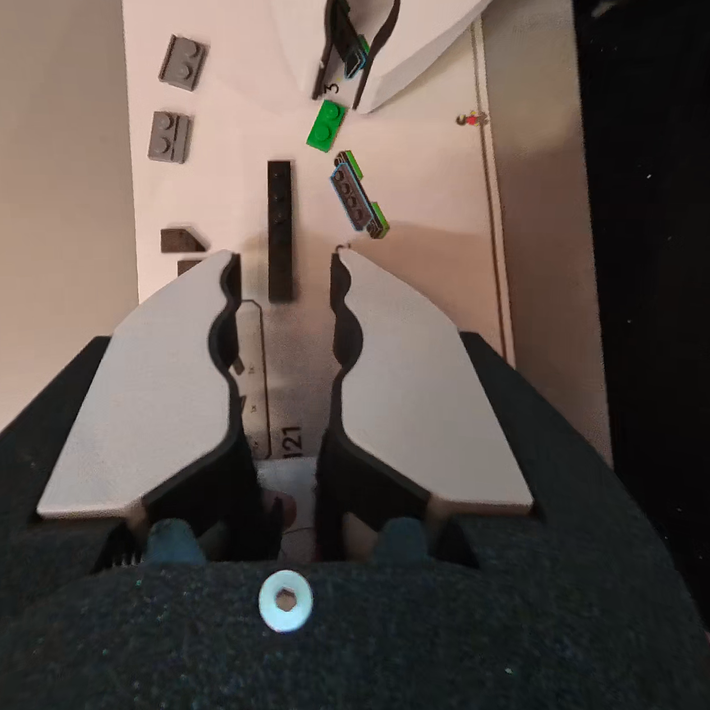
**Question:** How far from the camera would you say point 56,118 is? Round it.
**Answer:** ~13 centimeters.

**Question:** How far are point 390,470 and point 298,532 from each other? Round it.
**Answer:** ~10 centimeters.

**Question:** Roughly how far is point 571,82 from point 171,513 in the actual scene? Round it.
**Answer:** ~19 centimeters.

**Question:** What's the camera depth reading for point 617,377? Round it.
**Answer:** ~20 centimeters.

**Question:** How far is it from point 617,377 over to point 241,189? Round it.
**Answer:** ~17 centimeters.

**Question:** depth of point 390,470
Round it.
**Answer:** ~7 centimeters.

